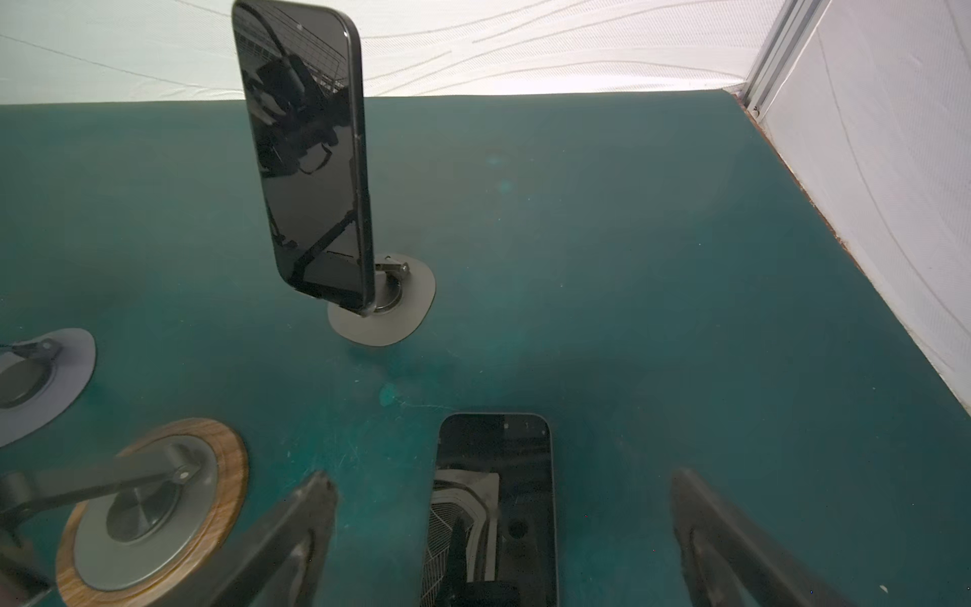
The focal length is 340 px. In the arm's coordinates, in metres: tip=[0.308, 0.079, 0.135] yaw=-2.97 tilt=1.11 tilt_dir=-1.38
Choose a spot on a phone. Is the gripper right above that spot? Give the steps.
Phone: pixel (493, 457)
Spot straight below the gripper: (501, 527)
Offset right in the picture: about -0.004 m
Offset up in the picture: about 0.035 m
Picture right, in the arm's axes = (cos(yaw), sin(yaw)) = (cos(-2.97), sin(-2.97)) = (-0.985, -0.171)
Picture up, in the arm's axes = (-sin(yaw), cos(yaw)) = (0.171, -0.985)
Move = offset right * picture right + offset up * picture up = -0.004 * (-0.985, -0.171) + 0.035 * (0.171, -0.985) = (0.010, -0.034) m
Target = tip + move = (0.308, 0.079) + (0.010, -0.034) = (0.318, 0.045) m
Length of the move = sqrt(0.010^2 + (-0.034)^2) = 0.035 m
Lined up (within 0.02 m)? 0.035 >= 0.02, so no
